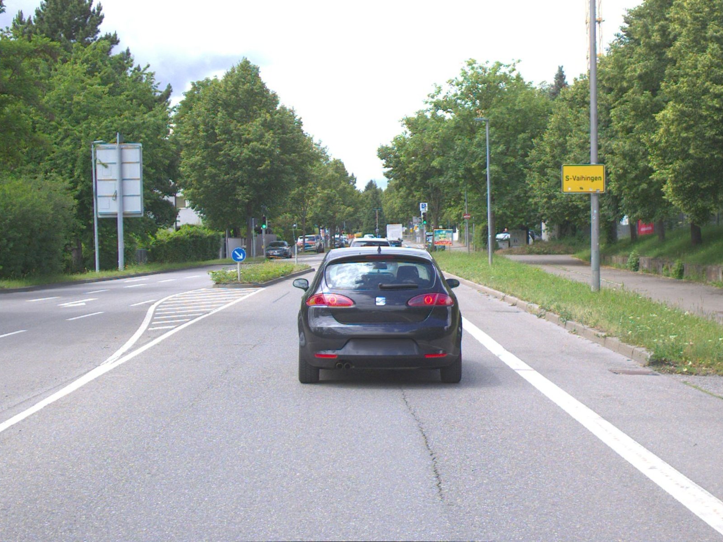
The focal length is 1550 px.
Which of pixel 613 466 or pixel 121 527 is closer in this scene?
pixel 121 527

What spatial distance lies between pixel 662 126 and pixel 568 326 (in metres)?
28.3

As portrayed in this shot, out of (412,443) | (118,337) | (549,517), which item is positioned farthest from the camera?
(118,337)

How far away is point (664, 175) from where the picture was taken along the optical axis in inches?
1882

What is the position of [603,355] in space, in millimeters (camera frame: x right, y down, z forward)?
(3173, 1102, 20348)

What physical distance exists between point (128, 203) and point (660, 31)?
3064 cm

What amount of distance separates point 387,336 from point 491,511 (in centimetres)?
648

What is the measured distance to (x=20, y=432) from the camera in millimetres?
12345

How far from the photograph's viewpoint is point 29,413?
13.6 metres

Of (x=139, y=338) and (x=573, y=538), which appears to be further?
(x=139, y=338)

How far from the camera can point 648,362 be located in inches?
766

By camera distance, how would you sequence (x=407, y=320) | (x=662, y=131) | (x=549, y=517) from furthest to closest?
(x=662, y=131) > (x=407, y=320) > (x=549, y=517)

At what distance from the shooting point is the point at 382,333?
1524 cm

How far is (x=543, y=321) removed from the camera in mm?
27616

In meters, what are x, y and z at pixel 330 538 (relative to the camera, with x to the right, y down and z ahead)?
(-0.16, 1.38, 8.05)

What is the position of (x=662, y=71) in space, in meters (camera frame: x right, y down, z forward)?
(10.40, -6.85, 53.48)

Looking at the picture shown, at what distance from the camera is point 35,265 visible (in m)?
53.1

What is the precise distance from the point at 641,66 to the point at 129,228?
3289cm

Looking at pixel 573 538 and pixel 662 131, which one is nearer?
pixel 573 538

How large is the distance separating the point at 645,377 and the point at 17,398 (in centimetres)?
697

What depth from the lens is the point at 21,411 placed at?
13919 millimetres

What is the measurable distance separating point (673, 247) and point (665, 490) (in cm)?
6159

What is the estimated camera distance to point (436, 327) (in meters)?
15.3
